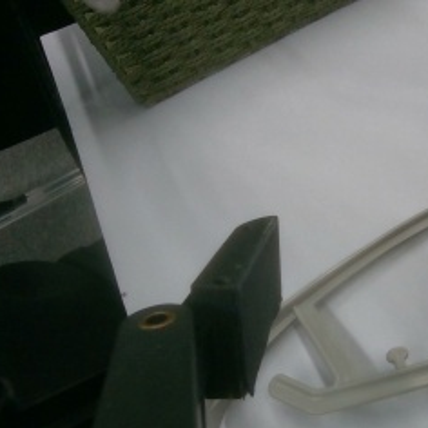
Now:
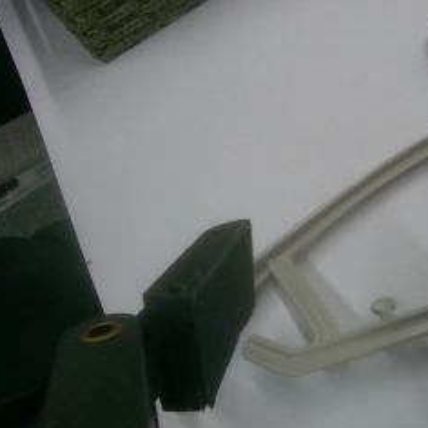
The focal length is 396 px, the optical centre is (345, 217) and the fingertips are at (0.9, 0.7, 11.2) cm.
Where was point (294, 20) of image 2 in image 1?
[322, 84]
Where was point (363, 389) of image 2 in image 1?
out of view
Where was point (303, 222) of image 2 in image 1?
[327, 273]
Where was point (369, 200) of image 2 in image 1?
[386, 256]
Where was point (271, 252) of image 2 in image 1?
[297, 299]
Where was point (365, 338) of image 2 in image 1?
[379, 384]
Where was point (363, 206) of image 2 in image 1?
[381, 261]
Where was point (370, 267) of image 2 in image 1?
[386, 319]
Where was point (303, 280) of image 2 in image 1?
[325, 326]
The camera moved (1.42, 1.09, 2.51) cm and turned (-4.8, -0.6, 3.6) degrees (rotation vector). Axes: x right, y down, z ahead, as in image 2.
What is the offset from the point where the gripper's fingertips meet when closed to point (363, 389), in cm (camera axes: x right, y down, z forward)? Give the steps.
Same point in image 1: out of view, so can't triangulate
Estimated depth ~ 16.3 cm
Right of the camera = (x - centre x) * depth / focal length = (363 - 345) * 16.3 / 396 = 0.7 cm
Down from the camera = (y - centre y) * depth / focal length = (389 - 217) * 16.3 / 396 = 7.1 cm
Offset = (right, down, depth) - fingertips = (0.7, 7.1, 16.3) - (0.9, 0.7, 11.2) = (-0.2, 6.4, 5.1) cm
Between the fingers? no
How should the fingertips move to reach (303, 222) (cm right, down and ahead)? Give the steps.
Same point in image 1: (327, 273)
Lens distortion: small
Without the rotation = (327, 273) rotated by (4.8, 0.6, -3.6) degrees = (334, 240)
Shift in x = 334 - 303 = 31 px
Pixels from centre = 334 - 345 = -11 px
Depth = (focal length * move right - pixels from centre * move ahead) / shift = (396 * 1.42 - (-11) * 2.51) / 31 = (562.32 - (-27.61)) / 31 = 589.93 / 31 = 19.0 cm
Right of the camera = (x - centre x) * depth / focal length = (303 - 345) * 19.0 / 396 = -2.0 cm
Down from the camera = (y - centre y) * depth / focal length = (222 - 217) * 19.0 / 396 = 0.2 cm
Offset = (right, down, depth) - fingertips = (-2.0, 0.2, 19.0) - (0.9, 0.7, 11.2) = (-2.9, -0.5, 7.8) cm
Between the fingers? no
